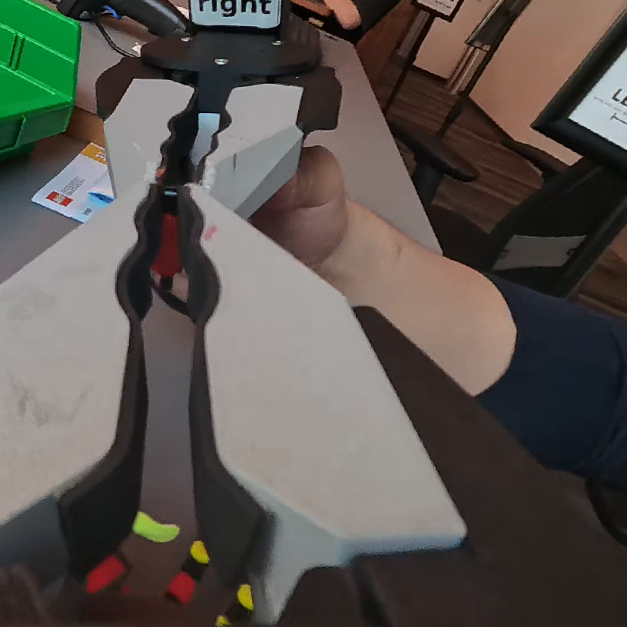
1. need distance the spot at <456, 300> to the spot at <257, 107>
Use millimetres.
217
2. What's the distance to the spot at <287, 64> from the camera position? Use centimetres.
23.3
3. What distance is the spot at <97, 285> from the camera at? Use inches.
3.7
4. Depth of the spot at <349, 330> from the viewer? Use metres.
0.095
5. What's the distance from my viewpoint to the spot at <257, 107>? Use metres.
0.201
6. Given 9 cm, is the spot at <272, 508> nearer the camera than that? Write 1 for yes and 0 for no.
1
